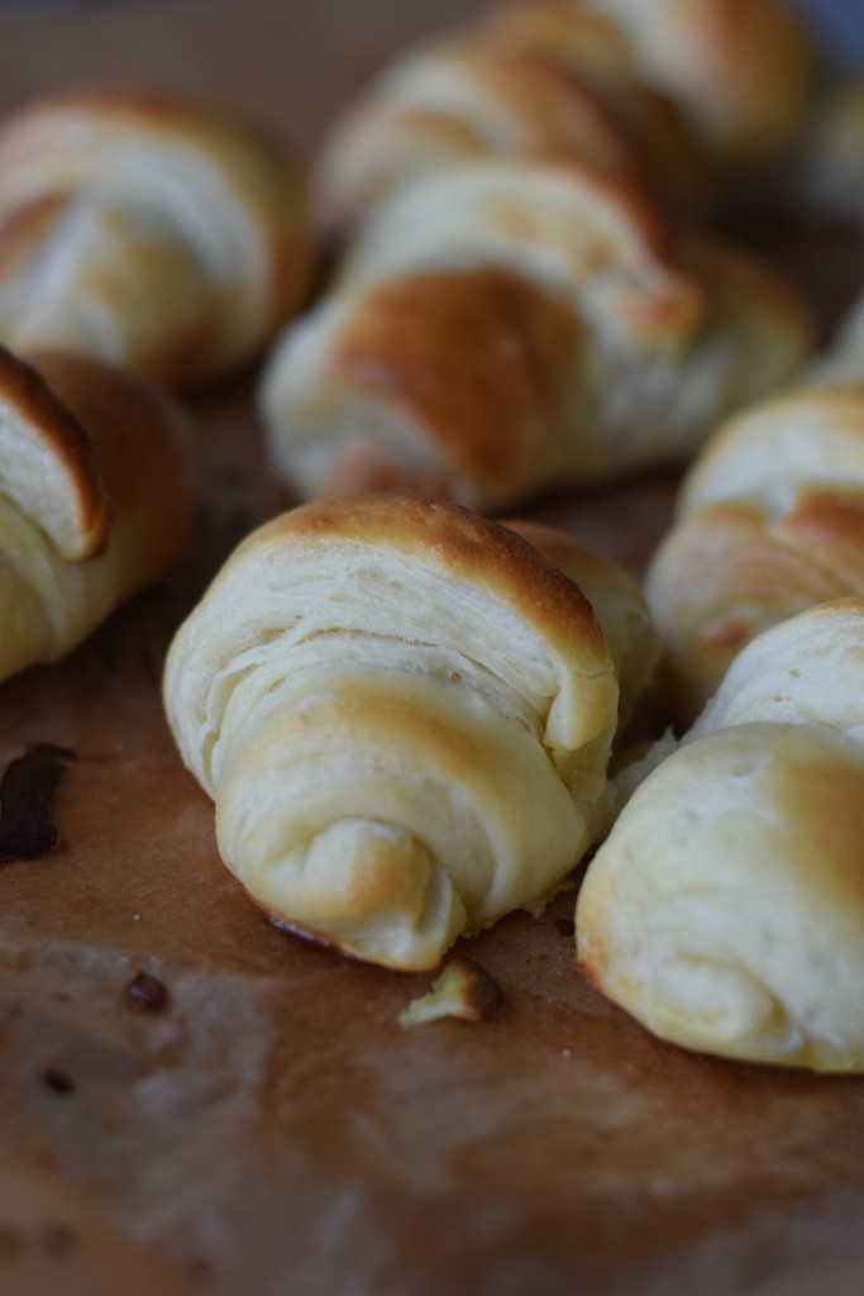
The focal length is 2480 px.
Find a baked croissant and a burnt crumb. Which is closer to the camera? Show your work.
Baked croissant: pixel (521, 341), depth ≈ 40.0 cm
Burnt crumb: pixel (457, 995), depth ≈ 29.1 cm
Compare the depths: 29.1 < 40.0
Closer to the camera: burnt crumb
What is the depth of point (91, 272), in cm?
40.9
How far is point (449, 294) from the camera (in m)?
0.401
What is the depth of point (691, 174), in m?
0.483
